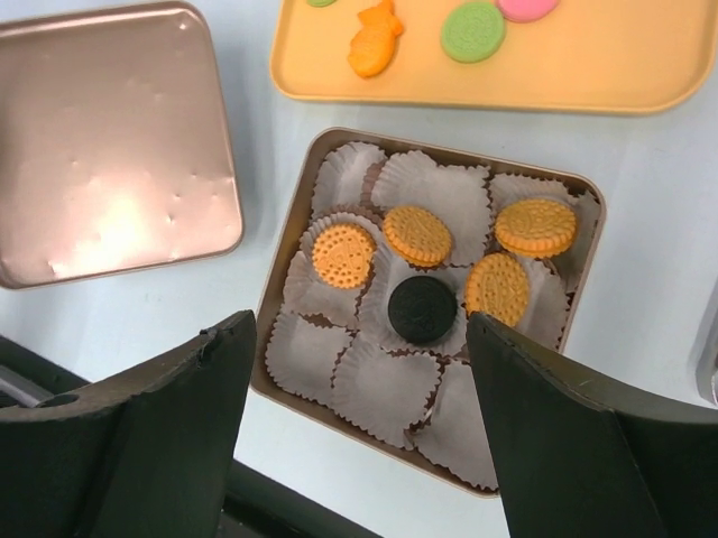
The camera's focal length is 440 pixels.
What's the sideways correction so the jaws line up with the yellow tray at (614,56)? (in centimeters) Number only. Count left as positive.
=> -16.3
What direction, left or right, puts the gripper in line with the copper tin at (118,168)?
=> left
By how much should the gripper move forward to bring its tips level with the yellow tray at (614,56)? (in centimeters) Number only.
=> 20.3
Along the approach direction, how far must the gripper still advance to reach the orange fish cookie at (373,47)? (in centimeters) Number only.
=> 24.9
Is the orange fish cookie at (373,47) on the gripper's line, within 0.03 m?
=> Yes.
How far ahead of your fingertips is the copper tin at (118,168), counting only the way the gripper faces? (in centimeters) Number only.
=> 17.9
